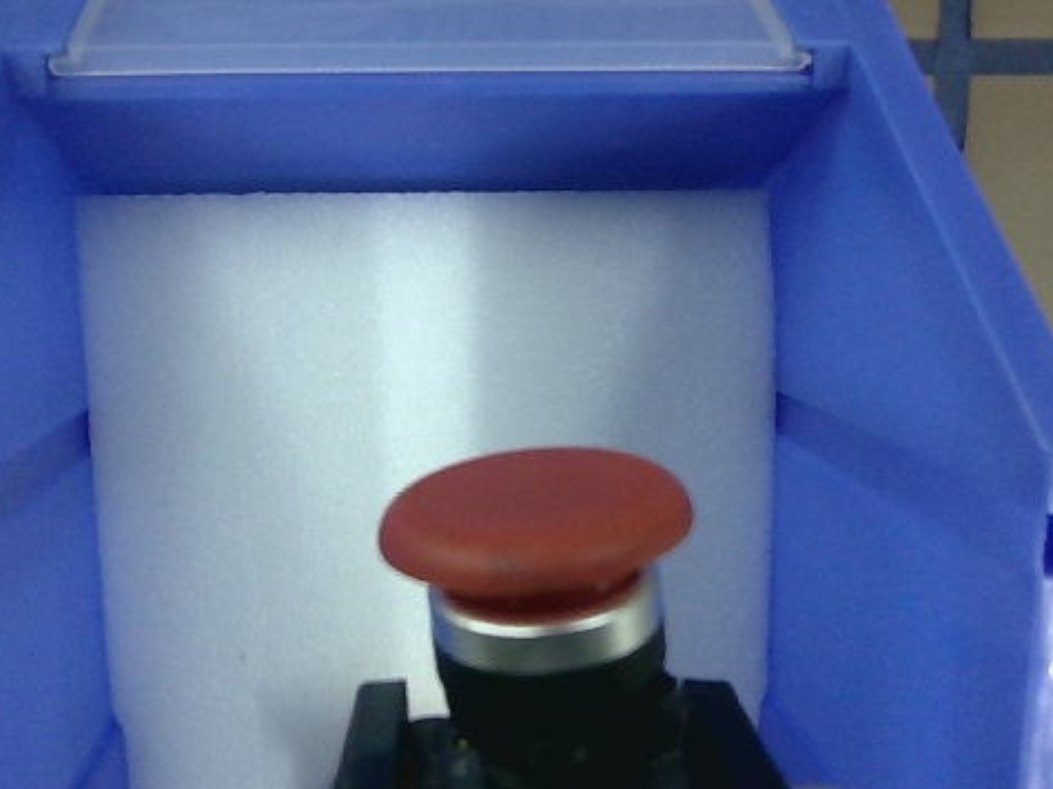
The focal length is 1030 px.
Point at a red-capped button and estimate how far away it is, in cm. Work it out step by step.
Location: (535, 519)
Edges: (380, 535), (686, 535)
Size in pixels = 686 - 380 = 306 px
Real size ≈ 4.3 cm
Distance = focal length * real size / size in pixels = 1030 * 4.3 / 306 = 14.5 cm
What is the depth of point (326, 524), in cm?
27.0
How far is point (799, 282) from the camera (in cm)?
25.2
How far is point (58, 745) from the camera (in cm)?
23.2
